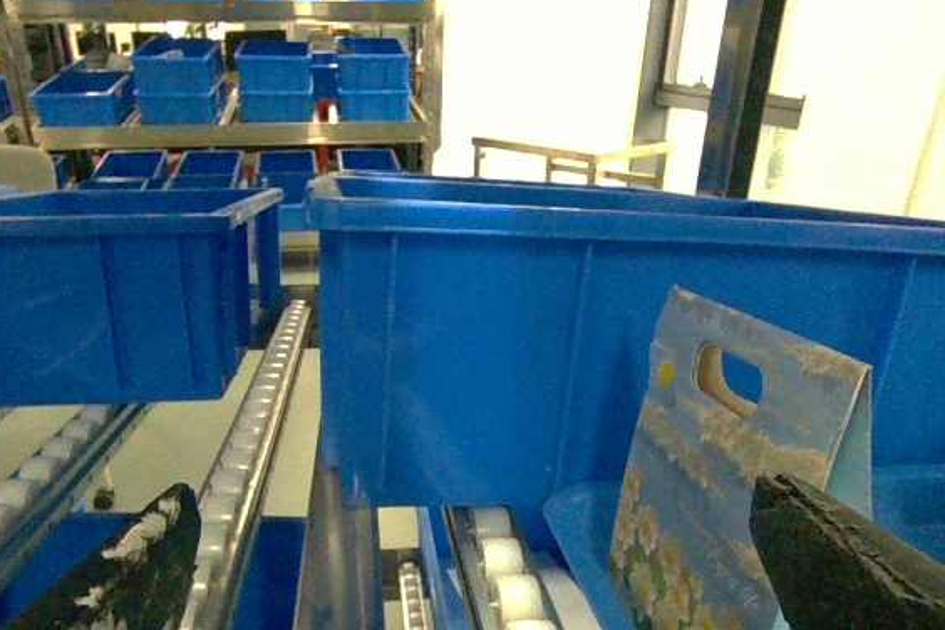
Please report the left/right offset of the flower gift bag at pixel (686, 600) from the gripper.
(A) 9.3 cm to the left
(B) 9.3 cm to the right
B
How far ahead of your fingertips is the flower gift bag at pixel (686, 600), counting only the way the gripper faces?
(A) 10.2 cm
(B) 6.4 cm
A
